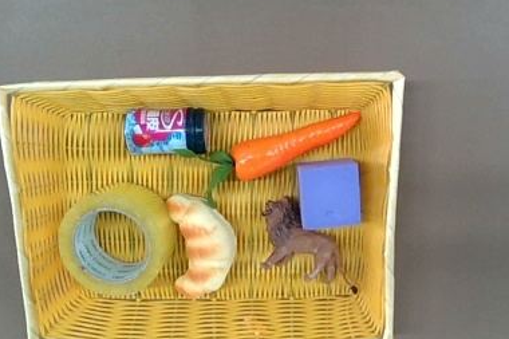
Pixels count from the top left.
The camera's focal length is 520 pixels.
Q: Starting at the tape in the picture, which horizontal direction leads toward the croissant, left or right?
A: Right
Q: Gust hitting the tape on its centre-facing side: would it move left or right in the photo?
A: Left
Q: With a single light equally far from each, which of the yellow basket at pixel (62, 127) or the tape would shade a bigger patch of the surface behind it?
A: The yellow basket
